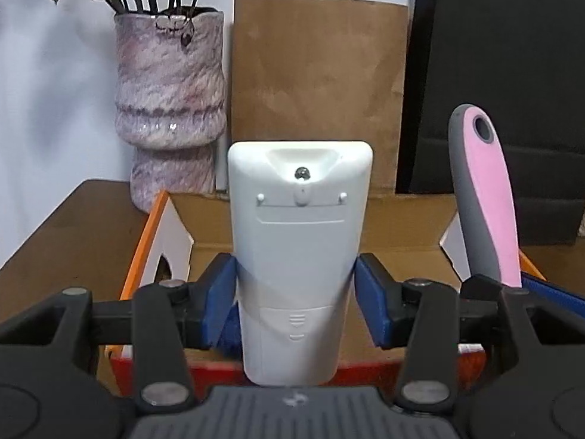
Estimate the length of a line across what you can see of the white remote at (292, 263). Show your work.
Physical span ≈ 3.8 cm
Edges: (238, 263), (354, 263)
Span in pixels = 354 − 238 = 116 px
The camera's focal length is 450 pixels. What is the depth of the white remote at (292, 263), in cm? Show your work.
Depth = focal length × physical span ÷ span in pixels = 450 × 3.8 ÷ 116 = 14.7 cm
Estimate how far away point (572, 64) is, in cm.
44.5
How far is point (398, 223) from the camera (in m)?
0.48
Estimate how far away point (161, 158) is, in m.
0.50
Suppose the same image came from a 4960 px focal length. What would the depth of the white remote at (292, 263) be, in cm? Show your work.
Depth = focal length × physical span ÷ span in pixels = 4960 × 3.8 ÷ 116 = 162.5 cm
